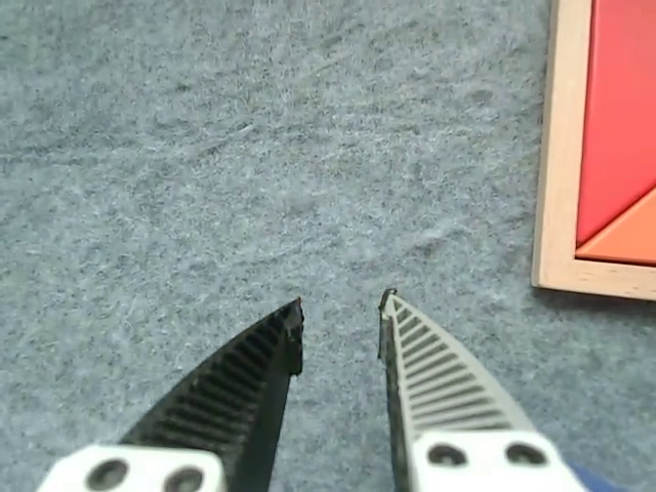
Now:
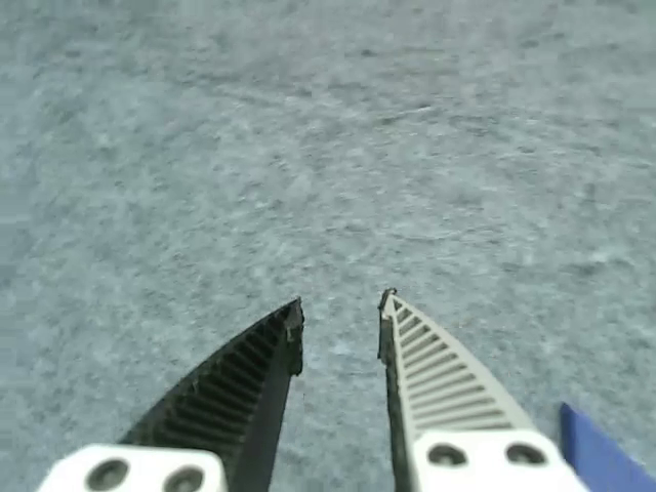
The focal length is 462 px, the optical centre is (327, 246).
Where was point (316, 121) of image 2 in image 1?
[138, 169]
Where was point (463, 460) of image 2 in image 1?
on the gripper
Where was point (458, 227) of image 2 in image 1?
[298, 238]
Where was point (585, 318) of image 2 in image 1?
[440, 296]
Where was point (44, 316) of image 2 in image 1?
out of view
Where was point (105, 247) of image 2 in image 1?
out of view
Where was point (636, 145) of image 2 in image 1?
[446, 113]
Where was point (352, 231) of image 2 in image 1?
[197, 269]
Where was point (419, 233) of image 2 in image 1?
[263, 254]
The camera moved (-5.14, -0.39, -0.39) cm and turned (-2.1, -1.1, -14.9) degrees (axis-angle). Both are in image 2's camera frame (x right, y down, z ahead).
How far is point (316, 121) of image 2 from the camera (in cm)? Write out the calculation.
Match in image 1: (138, 169)
Lens distortion: small
Without the rotation = (138, 169) rotated by (2.1, 1.1, 14.9) degrees = (175, 107)
Parallax in x = 175 - 316 = -141 px
Pixels from centre = 175 - 327 = -152 px
Depth = (focal length * move right - pixels from centre * move ahead) / parallax = (462 * (-5.14) - (-152) * (-0.39)) / (-141) = (-2374.68 - 59.28) / (-141) = -2433.96 / (-141) = 17.3 cm
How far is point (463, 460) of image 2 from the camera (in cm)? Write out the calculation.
Match in image 1: it moves with the camera, so can't triangulate
Depth ≈ 7.4 cm
